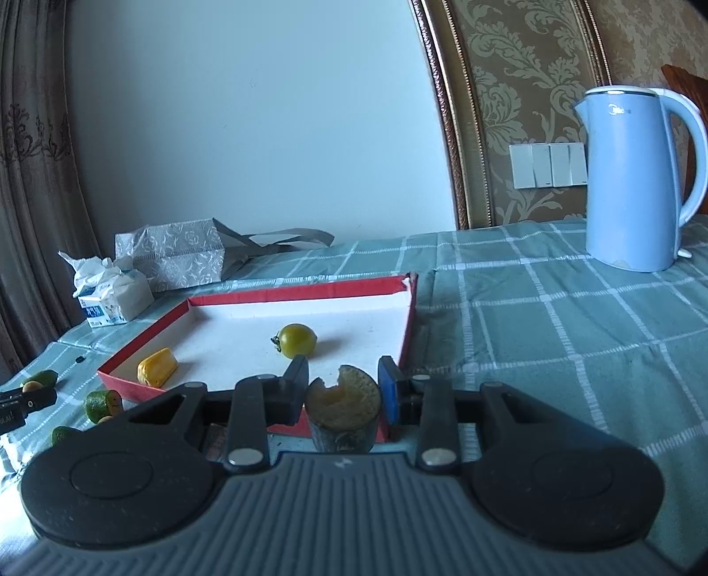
If a flash went off at the camera, which object would its light reach last, the green tomato @ (297, 339) or the dark skin?
a. the green tomato b. the dark skin
a
If the only one of the dark skin and the green tomato @ (297, 339) left unmoved is the one nearest the lens, is the green tomato @ (297, 339) left unmoved?
a. yes b. no
b
